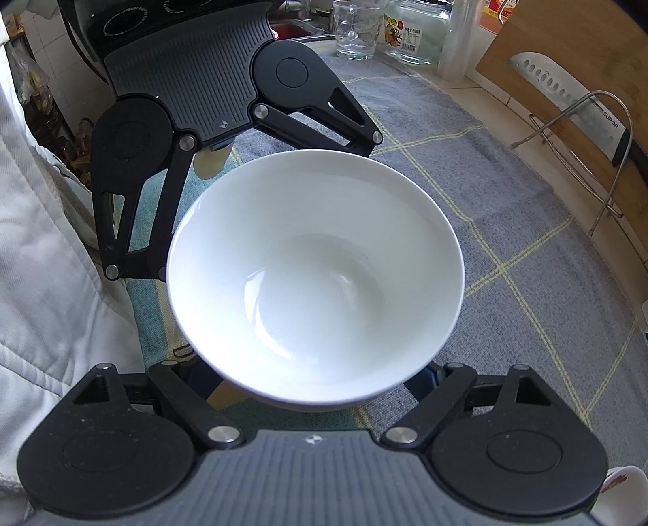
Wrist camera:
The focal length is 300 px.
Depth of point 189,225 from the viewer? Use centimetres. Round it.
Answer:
Around 11 cm.
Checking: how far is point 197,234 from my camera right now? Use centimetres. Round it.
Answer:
Around 11 cm.
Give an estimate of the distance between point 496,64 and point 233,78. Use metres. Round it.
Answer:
Around 0.37 m.
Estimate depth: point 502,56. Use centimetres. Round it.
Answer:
Around 25 cm.
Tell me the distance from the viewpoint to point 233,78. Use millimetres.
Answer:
Around 118 mm.
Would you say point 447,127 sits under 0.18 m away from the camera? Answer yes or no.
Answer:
No.
